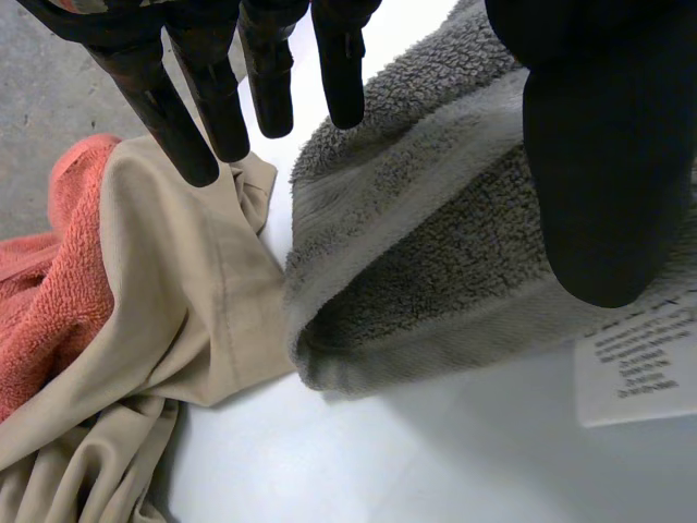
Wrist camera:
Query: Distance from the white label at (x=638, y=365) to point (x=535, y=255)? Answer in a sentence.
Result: The distance of point (x=535, y=255) from the white label at (x=638, y=365) is about 39 mm.
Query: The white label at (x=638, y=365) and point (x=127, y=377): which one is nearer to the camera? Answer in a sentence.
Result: Between the white label at (x=638, y=365) and point (x=127, y=377), the one closer to the camera is the white label at (x=638, y=365).
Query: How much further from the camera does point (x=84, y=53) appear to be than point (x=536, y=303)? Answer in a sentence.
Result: Depth-wise, point (x=84, y=53) exceeds point (x=536, y=303) by 358 mm.
